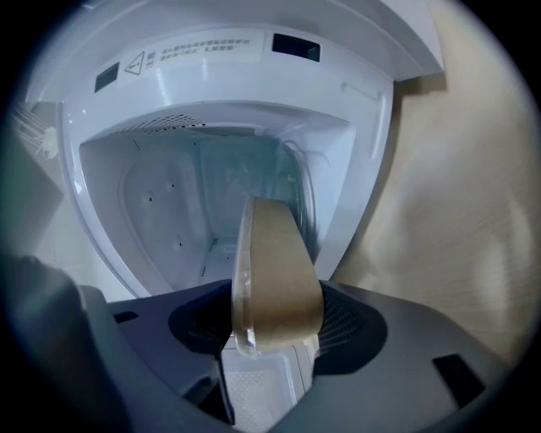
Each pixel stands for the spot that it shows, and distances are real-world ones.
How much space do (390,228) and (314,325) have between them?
88 mm

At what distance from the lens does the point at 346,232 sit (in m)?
0.093

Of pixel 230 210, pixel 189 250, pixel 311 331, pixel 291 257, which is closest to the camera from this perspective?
pixel 311 331

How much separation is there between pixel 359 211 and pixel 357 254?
0.050 meters

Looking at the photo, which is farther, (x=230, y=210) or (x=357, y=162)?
(x=230, y=210)

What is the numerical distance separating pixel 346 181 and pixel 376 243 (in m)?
0.064

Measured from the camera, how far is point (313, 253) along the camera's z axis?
114mm

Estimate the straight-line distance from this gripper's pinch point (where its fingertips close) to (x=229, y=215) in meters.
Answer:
0.241

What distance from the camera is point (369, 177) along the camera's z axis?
0.232 feet

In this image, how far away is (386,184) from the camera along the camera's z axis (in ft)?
0.253

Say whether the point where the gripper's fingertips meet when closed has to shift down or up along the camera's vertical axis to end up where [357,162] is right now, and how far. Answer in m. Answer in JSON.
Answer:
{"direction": "up", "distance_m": 0.087}

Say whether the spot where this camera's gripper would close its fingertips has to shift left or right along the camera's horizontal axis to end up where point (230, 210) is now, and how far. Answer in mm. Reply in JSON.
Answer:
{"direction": "left", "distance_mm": 99}

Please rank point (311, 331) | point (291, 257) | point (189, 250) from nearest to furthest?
point (311, 331)
point (291, 257)
point (189, 250)

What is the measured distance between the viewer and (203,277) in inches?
10.07

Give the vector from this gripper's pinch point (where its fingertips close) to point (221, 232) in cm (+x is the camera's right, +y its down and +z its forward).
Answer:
(-13.7, -1.1, 23.4)

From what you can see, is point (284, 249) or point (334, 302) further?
point (284, 249)

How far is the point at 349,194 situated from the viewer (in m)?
0.078

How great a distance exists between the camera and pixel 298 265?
8.7 cm

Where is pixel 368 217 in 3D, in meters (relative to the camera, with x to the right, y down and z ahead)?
(0.083, 0.000, 0.096)

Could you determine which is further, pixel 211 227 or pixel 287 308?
pixel 211 227

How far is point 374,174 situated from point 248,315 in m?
0.115

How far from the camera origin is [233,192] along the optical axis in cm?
28.4

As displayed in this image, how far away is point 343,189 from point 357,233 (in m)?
0.057

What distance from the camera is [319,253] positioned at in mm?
105

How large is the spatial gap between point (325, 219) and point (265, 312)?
0.076m

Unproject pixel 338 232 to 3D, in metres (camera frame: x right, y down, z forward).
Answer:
(0.052, 0.012, 0.094)

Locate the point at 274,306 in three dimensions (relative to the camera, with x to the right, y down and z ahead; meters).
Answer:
(0.001, 0.051, 0.064)
